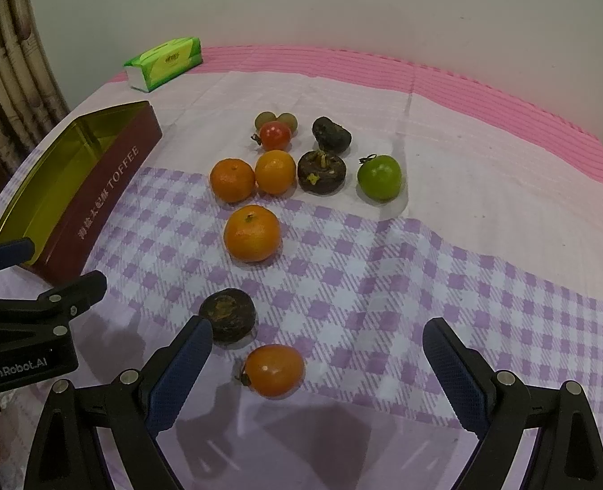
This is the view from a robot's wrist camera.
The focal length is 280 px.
### By what amount is pixel (166, 307) deeper than pixel (431, 449)? Answer in a sentence.
The distance from the camera to pixel (166, 307) exceeds that to pixel (431, 449) by 59 mm.

### Estimate depth: pixel (358, 123). Answer in a sentence.
The z-distance from the camera to pixel (358, 123) is 289 mm.

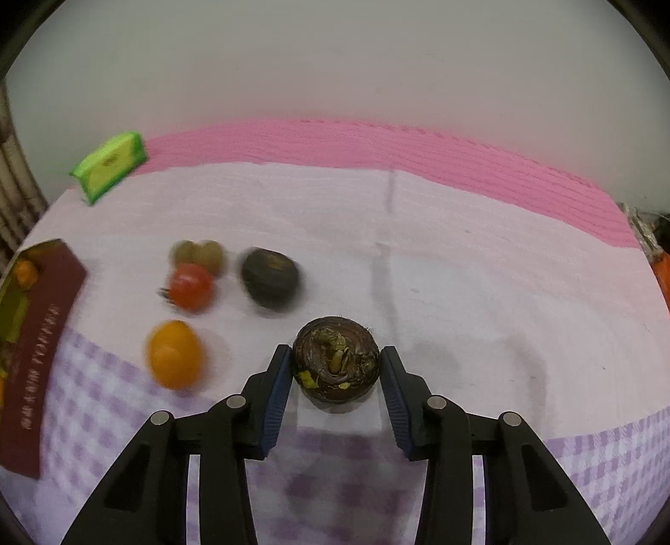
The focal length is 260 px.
### Estimate depth: pixel (356, 293). Answer in a sentence.
The z-distance from the camera to pixel (356, 293) is 166 mm.

